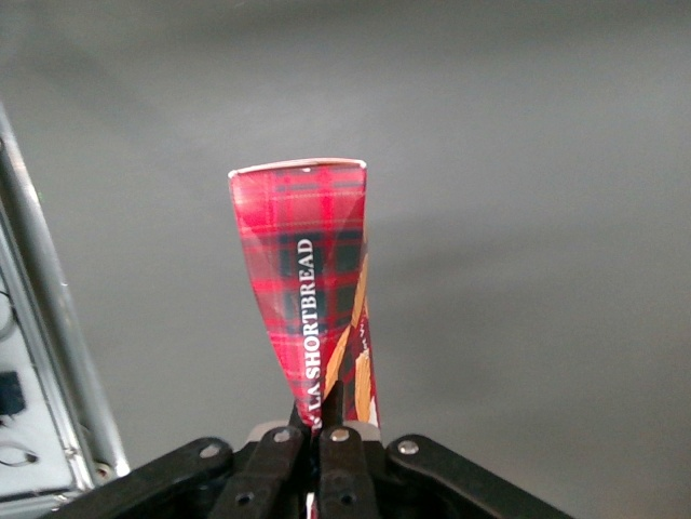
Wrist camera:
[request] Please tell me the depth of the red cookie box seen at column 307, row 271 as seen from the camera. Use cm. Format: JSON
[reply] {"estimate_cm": 12.2}
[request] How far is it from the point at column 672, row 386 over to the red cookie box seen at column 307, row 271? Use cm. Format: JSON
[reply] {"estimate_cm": 69.0}
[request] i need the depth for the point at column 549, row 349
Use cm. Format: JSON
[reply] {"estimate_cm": 58.4}
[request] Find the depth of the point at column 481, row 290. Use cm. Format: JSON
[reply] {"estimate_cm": 56.7}
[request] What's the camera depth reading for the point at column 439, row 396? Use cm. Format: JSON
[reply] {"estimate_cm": 60.1}
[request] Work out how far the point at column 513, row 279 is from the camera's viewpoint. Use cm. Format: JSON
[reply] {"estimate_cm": 56.4}
